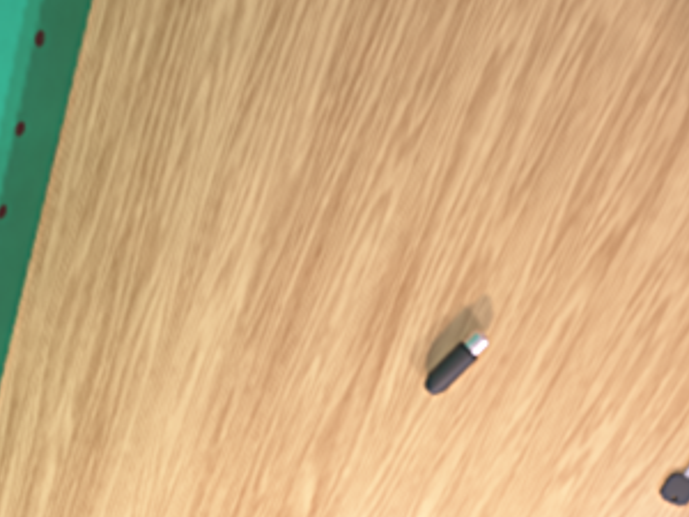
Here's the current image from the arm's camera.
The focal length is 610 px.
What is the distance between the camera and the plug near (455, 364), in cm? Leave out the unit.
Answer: 37.4
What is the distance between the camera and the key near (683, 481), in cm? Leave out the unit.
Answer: 37.3
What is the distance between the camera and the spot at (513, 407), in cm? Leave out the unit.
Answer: 38.8
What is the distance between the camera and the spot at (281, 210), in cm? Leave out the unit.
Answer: 39.5
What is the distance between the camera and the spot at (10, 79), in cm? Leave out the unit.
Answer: 44.6
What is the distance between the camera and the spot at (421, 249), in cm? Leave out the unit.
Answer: 38.5
